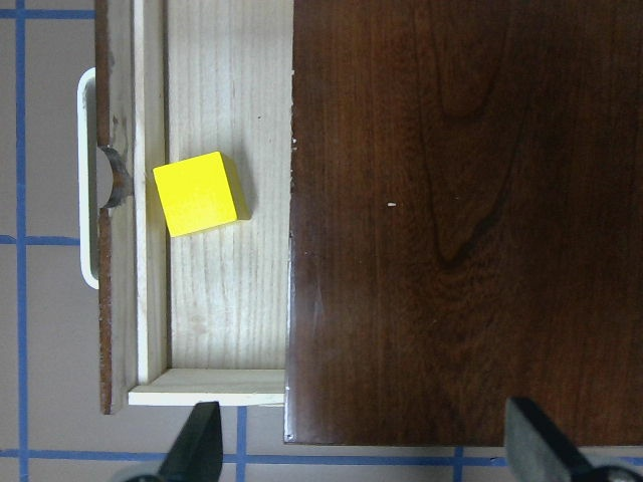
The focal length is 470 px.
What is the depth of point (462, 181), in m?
0.29
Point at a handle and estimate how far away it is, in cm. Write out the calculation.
Position in the image: (85, 95)
Edges: (86, 71), (89, 284)
Span in pixels = sqrt((89 - 86)^2 + (284 - 71)^2) = 213 px
Real span: about 15.8 cm
Depth = focal length * real span / span in pixels = 470 * 15.8 / 213 = 34.9 cm
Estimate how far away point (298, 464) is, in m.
0.52
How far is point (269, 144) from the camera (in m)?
0.37
